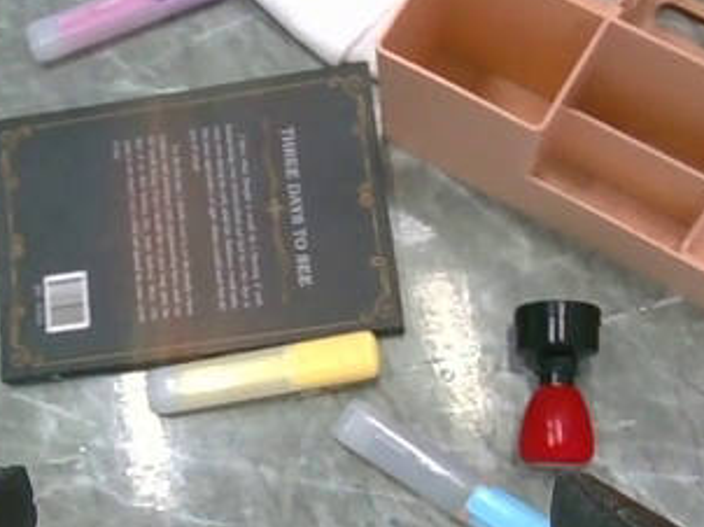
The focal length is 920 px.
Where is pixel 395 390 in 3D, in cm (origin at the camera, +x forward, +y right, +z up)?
(46.0, 2.2, -6.4)

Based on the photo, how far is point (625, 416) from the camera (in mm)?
450

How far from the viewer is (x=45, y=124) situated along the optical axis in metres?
0.505

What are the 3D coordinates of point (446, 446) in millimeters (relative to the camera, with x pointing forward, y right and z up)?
(450, 47, -91)

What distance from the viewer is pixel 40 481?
45.5cm

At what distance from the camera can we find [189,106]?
0.503 m

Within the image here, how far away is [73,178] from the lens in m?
0.495

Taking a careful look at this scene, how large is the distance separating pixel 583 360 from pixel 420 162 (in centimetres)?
13.5

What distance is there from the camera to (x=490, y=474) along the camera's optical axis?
44.5cm

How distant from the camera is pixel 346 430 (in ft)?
1.459

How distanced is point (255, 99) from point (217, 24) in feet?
0.199

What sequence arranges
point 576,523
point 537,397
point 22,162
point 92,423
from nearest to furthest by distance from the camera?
1. point 576,523
2. point 537,397
3. point 92,423
4. point 22,162

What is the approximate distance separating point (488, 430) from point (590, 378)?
0.188 feet

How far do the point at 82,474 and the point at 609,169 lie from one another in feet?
0.996

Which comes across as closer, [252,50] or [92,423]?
[92,423]

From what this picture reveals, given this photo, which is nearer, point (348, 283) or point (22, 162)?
point (348, 283)

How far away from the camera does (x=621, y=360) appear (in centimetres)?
45.9

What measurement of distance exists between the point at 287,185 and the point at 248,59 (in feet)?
0.279

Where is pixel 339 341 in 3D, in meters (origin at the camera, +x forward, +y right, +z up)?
(0.454, -0.007, -0.039)

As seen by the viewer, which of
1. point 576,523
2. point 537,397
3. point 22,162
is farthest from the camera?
point 22,162

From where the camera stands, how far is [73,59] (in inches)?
20.91

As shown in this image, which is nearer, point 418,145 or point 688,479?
point 688,479

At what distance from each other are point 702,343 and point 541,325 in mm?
92
